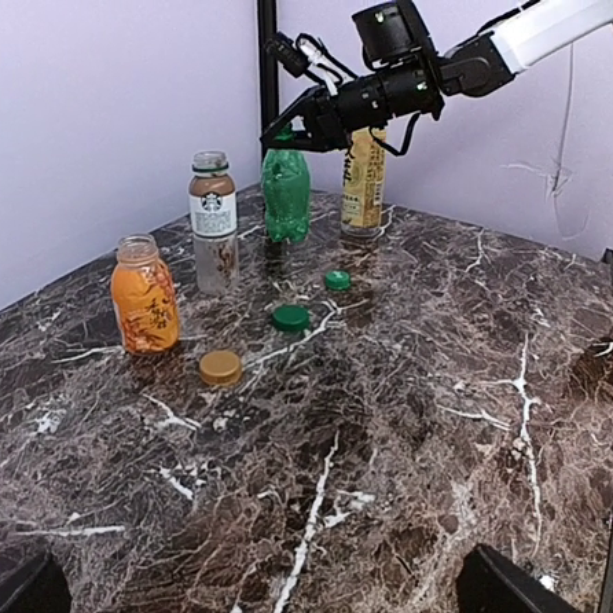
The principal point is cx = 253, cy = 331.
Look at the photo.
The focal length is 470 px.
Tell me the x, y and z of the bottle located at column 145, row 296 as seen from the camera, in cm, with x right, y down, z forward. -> [-10.1, -3.3, 43.2]
